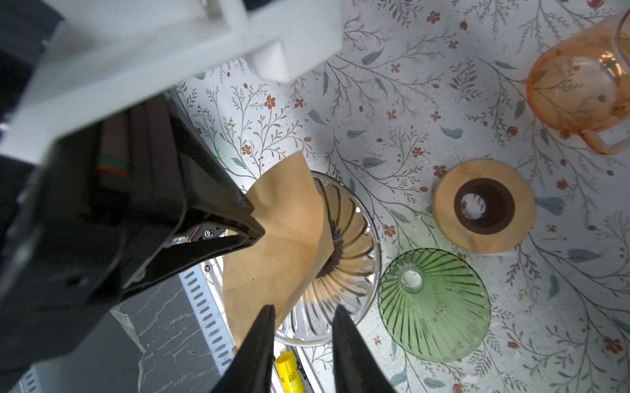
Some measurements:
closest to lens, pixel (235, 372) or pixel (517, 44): Pixel (235, 372)
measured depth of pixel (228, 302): 160 millimeters
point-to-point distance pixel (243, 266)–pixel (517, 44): 403 millimeters
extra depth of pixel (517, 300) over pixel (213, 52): 203 millimeters
